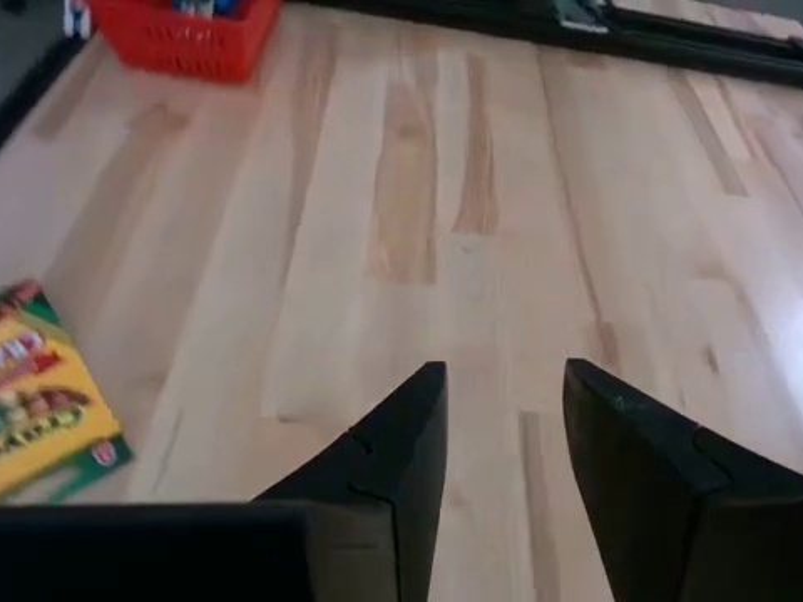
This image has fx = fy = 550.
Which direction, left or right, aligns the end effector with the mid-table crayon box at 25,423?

Left

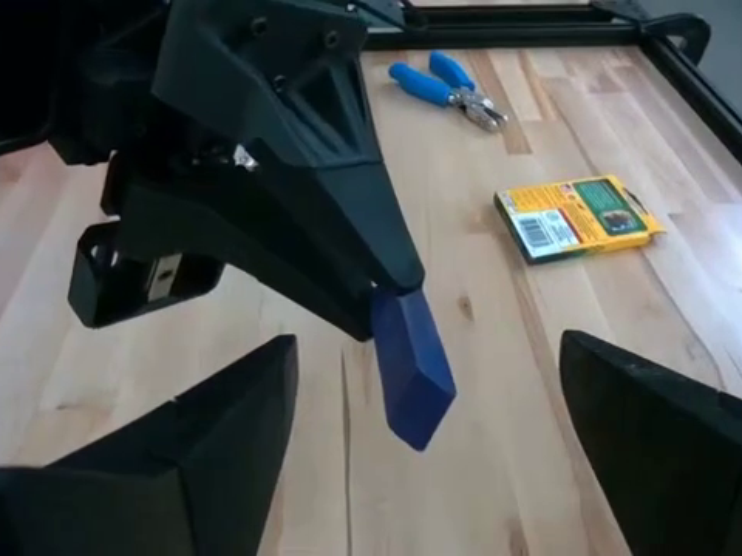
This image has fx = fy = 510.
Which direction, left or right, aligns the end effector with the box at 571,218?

Right

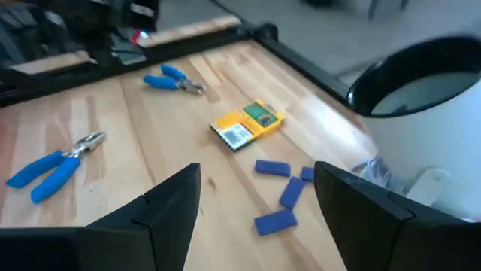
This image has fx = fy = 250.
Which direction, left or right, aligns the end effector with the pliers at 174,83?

Left

